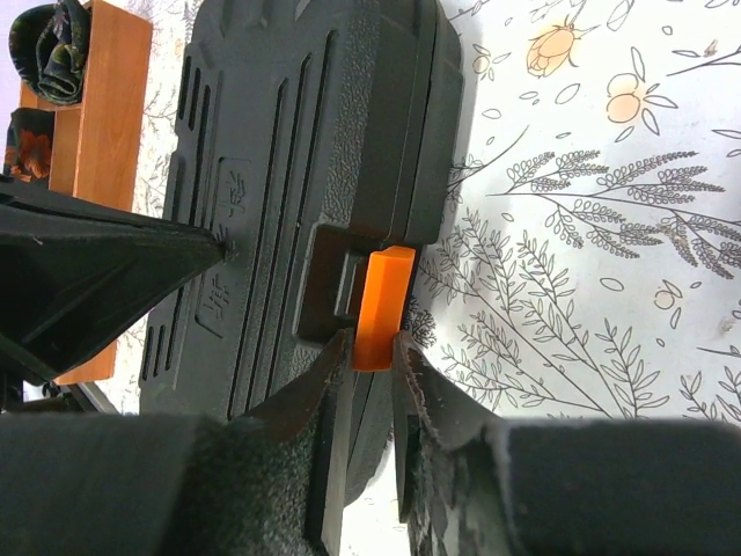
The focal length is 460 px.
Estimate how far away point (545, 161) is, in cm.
17.3
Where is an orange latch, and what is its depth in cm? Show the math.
Pixel: (391, 265)
Endpoints: (369, 371), (394, 246)
Size in the image = √((394 − 369)² + (371 − 246)²) = 127 px
True size ≈ 4.4 cm
Distance from the camera = focal length × true size / size in the image = 460 × 4.4 / 127 = 15.9 cm
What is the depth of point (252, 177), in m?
0.186
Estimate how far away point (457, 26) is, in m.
0.201
